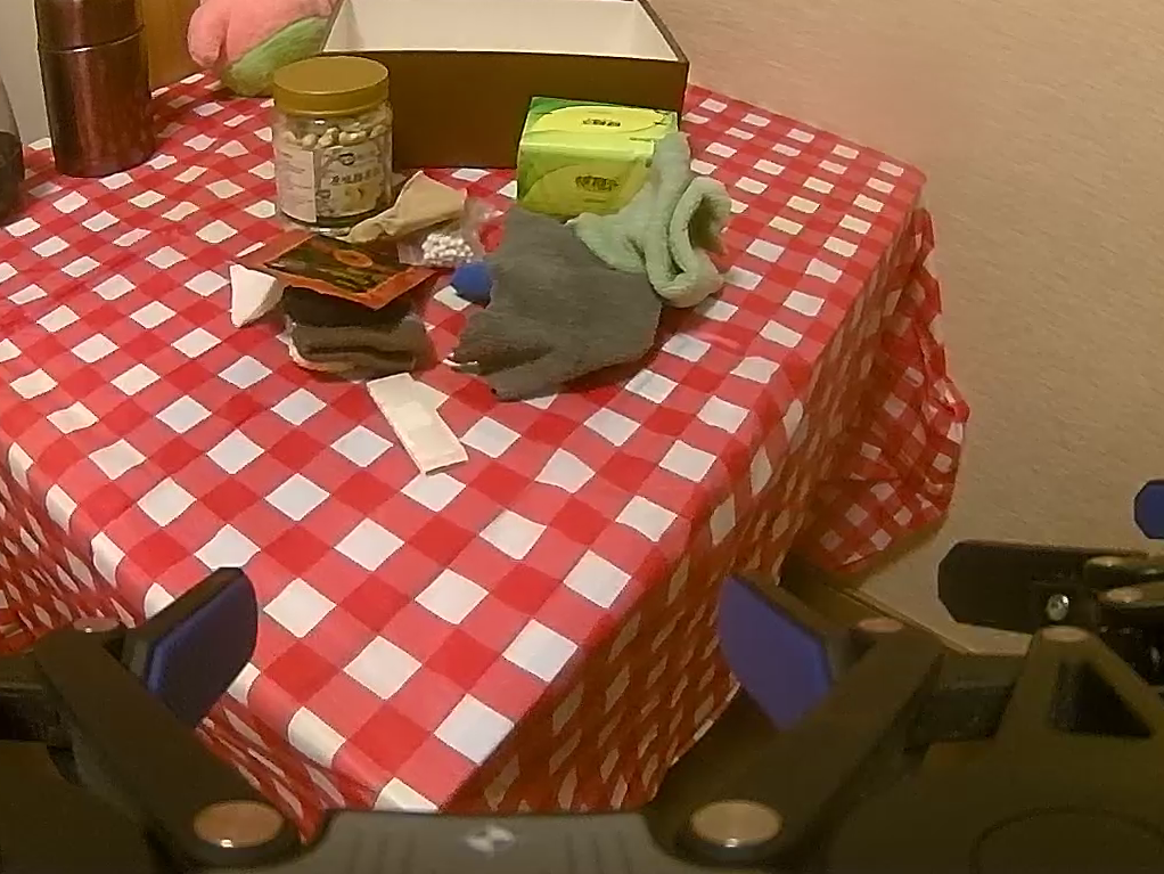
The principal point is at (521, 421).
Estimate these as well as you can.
Express the location of the green tissue pack relative to the camera as a 3D vector in cm, with the axes being x right, y down, z forward.
=> (7.7, -17.8, 67.0)
